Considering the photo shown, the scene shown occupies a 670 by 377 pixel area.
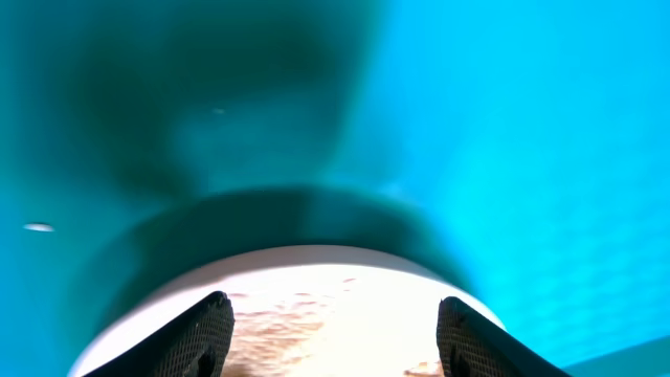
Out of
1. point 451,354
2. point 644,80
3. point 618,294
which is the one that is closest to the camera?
point 451,354

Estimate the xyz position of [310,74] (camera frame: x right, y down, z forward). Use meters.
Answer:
(-0.007, -0.033, 0.098)

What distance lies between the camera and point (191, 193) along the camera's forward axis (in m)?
0.113

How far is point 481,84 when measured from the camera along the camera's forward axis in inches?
4.13

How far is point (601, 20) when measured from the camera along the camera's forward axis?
3.90 inches

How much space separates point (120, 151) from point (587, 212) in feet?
0.564

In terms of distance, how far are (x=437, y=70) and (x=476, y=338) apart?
7.4 cm

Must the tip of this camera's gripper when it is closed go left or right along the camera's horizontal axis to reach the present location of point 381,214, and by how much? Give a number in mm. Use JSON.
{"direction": "right", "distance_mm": 18}

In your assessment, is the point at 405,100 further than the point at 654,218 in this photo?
No

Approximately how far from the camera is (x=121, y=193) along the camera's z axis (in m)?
0.110

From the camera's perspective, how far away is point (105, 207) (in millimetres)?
112

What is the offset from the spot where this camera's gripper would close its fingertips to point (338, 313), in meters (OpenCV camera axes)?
(0.002, 0.017, 0.043)

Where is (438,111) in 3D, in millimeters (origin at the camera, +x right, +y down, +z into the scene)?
(32, -25, 108)

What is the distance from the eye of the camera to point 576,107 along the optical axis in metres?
0.112

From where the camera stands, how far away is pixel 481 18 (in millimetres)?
95

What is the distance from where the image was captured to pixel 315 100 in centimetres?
10.2

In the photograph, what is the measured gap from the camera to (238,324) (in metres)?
0.135

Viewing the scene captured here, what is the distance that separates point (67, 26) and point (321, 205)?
3.41 inches

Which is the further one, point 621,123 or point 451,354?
point 621,123

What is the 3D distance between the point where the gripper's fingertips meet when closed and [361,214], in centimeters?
4.0

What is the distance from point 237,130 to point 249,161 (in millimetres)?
11

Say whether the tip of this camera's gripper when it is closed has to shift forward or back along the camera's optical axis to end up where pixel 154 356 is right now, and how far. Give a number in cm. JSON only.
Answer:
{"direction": "back", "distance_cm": 3.6}

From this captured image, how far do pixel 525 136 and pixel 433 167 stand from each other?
0.107ft

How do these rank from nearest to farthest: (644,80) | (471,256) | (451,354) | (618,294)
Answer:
(451,354) < (644,80) < (471,256) < (618,294)

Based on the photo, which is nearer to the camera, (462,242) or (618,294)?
(462,242)

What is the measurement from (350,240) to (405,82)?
0.061 metres

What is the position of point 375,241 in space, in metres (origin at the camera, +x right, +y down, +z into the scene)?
(0.015, 0.020, 0.131)
